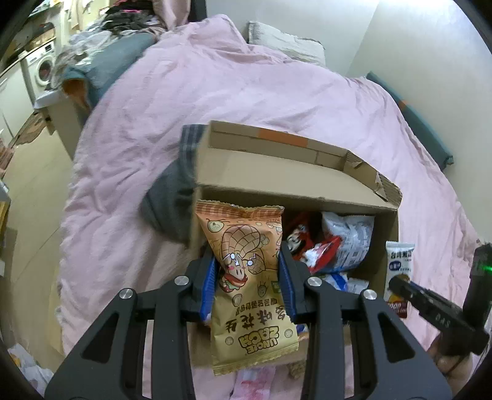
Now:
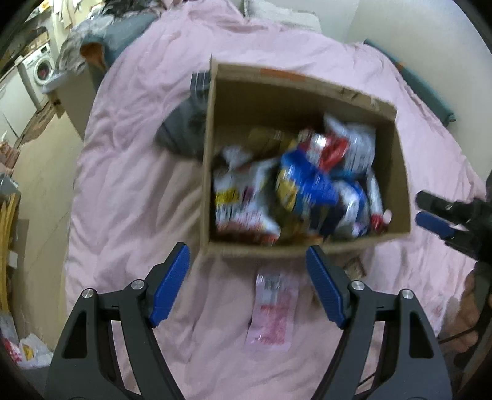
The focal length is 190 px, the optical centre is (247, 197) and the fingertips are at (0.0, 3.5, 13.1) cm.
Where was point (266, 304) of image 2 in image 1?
[246, 380]
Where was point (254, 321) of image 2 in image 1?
[235, 392]
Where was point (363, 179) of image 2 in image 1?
[353, 270]
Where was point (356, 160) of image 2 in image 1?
[348, 257]
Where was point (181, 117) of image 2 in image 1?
[167, 191]
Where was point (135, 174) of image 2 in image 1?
[120, 250]
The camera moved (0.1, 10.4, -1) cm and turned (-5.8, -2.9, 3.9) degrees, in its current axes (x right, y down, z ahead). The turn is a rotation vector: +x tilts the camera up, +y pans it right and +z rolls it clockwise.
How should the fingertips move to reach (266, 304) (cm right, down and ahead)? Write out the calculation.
Same point in image 1: (246, 380)
Lens distortion: too large to triangulate
Depth ≈ 20.3 cm
Right of the camera ≈ 2.3 cm
Down from the camera ≈ 12.9 cm
From the fingertips = (right, down, depth) - fingertips = (2.3, 12.9, 20.3) - (0.0, 3.5, 13.1) = (2.3, 9.4, 7.2) cm
Would closing now pinch that exact spot? no
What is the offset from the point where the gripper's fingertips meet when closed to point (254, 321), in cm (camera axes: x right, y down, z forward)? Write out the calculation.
Same point in image 1: (235, 392)
Lens distortion: too large to triangulate
Depth ≈ 19.1 cm
Right of the camera ≈ 0.9 cm
Down from the camera ≈ 14.7 cm
From the fingertips = (right, down, depth) - fingertips = (0.9, 14.7, 19.1) - (0.0, 3.5, 13.1) = (0.9, 11.2, 6.0) cm
Would closing now pinch that exact spot? no
